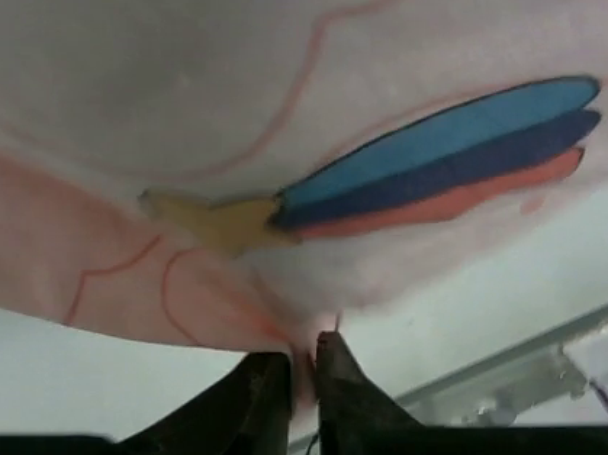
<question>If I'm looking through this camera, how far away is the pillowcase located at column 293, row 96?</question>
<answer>13.9 centimetres.</answer>
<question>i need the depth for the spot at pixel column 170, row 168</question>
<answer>15.1 centimetres.</answer>
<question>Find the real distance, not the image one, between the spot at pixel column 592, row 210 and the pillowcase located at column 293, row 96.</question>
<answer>13.7 centimetres.</answer>
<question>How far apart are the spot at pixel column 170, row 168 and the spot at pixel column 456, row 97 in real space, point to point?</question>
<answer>7.6 centimetres.</answer>
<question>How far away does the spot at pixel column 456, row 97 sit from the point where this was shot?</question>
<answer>14.8 centimetres.</answer>
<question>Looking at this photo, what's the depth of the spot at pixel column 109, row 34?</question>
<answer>12.1 centimetres.</answer>
